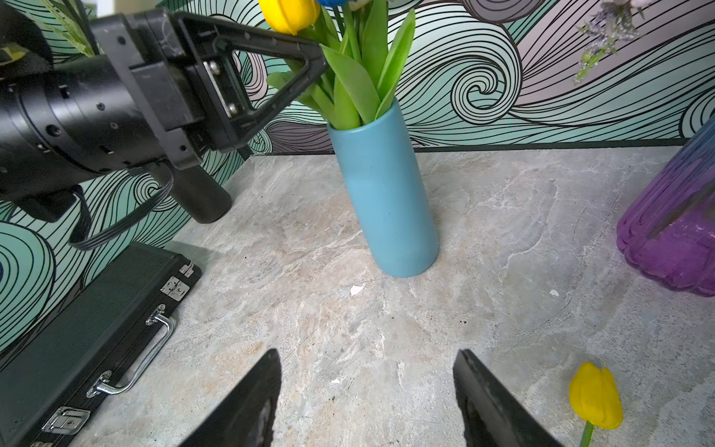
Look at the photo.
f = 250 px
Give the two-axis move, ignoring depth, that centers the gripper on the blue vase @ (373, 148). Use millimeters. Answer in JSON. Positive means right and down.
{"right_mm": 7, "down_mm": -41}
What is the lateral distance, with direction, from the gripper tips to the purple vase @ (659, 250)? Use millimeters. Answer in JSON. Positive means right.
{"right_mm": 292}
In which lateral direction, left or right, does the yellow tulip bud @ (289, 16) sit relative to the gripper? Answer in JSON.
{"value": "left"}
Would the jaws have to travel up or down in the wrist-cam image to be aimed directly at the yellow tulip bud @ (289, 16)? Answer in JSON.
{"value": "up"}
